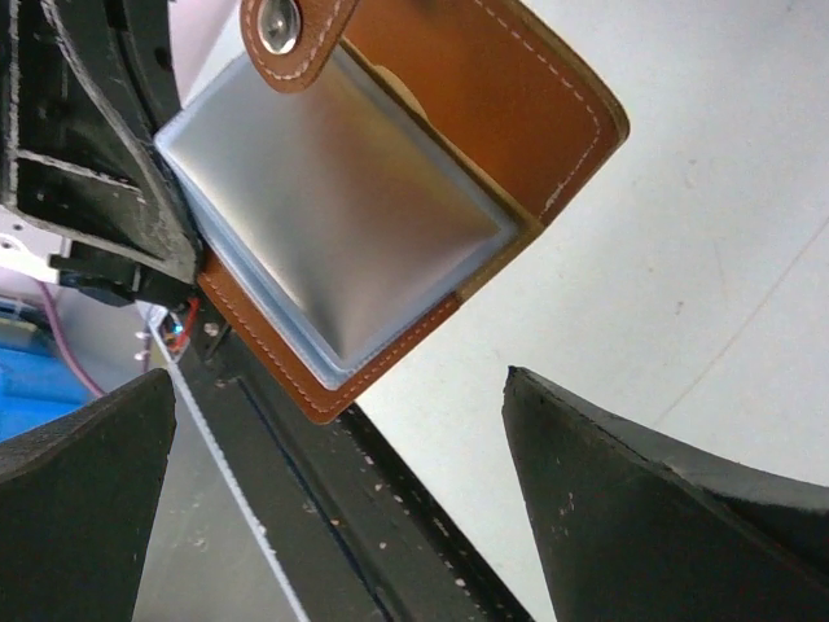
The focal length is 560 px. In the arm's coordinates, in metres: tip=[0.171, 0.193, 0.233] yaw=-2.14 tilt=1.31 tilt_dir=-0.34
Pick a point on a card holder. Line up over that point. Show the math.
Card holder: pixel (516, 115)
Going straight down, the gripper lands at: (359, 383)
Error right in the image ≈ 0.058 m
Error up in the image ≈ 0.052 m
Image right, in the arm's axes = (cos(yaw), sin(yaw)) = (cos(-2.14), sin(-2.14)) = (-0.539, -0.842)
Image up, in the arm's axes = (-sin(yaw), cos(yaw)) = (0.842, -0.539)
Move = error right × image right + error up × image up = 0.058 × (-0.539, -0.842) + 0.052 × (0.842, -0.539) = (0.013, -0.077) m
New position = tip + move = (0.171, 0.193) + (0.013, -0.077) = (0.184, 0.116) m
Length of the move = √(0.013² + (-0.077)²) = 0.078 m
Lined up to begin with (within 0.02 m)? 0.078 ≥ 0.02, so no
